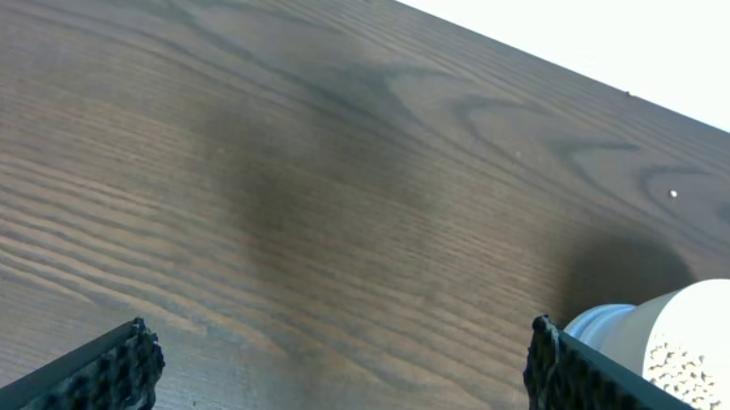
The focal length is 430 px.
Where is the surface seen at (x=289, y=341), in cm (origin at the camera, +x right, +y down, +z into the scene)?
(-5.4, 9.7, 30.0)

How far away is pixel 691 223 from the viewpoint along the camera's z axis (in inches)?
17.06

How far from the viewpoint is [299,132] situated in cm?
35.3

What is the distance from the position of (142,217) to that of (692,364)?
1.405 ft

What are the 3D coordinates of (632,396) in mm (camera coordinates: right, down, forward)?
(42, 30, 68)

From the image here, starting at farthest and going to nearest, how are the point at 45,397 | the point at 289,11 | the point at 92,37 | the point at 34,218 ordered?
the point at 289,11
the point at 92,37
the point at 34,218
the point at 45,397

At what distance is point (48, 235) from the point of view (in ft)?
0.919

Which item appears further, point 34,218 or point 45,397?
point 34,218

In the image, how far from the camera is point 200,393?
275mm

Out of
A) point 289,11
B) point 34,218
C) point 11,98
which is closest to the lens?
point 34,218

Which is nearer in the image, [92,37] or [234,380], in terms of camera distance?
[234,380]

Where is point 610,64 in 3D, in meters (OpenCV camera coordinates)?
(0.252, -0.144, 0.442)

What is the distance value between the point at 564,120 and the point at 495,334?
0.757 ft

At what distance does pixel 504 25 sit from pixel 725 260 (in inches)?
12.56

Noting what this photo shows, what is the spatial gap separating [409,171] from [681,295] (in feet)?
0.676

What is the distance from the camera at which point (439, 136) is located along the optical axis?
388 millimetres

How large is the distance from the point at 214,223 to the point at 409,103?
0.202 meters

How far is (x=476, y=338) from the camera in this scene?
1.105 ft

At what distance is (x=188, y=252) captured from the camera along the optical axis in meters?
0.301

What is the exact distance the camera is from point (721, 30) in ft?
1.256

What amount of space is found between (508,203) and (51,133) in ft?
1.223

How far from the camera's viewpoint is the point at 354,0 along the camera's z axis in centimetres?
41.2

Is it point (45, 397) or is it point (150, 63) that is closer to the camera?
point (45, 397)
